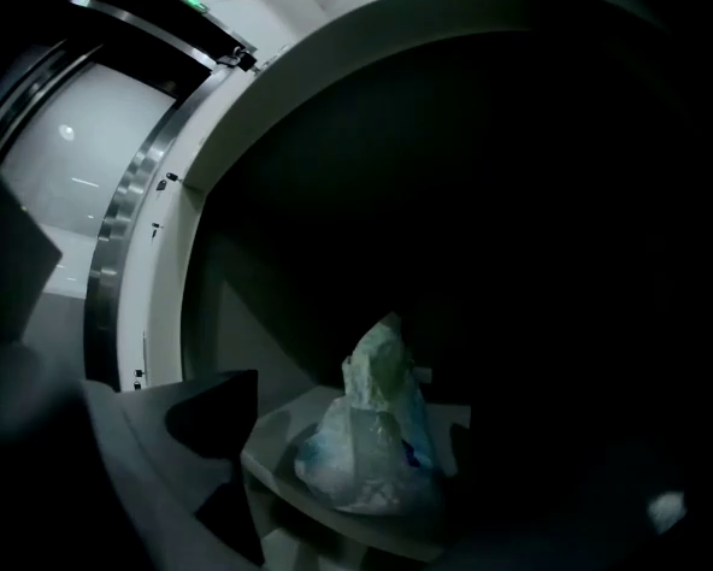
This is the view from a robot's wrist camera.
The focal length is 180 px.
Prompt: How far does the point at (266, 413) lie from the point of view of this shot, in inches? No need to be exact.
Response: About 6 inches from the camera.

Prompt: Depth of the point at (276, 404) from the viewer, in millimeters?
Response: Close to 180 millimeters.

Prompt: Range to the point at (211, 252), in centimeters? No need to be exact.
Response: That's 15 centimeters.

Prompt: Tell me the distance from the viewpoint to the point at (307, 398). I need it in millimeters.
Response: It's about 205 millimeters away.

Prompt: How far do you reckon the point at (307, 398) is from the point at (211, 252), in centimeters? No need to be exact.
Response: Roughly 20 centimeters.

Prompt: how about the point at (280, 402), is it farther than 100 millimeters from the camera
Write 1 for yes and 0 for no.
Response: 1

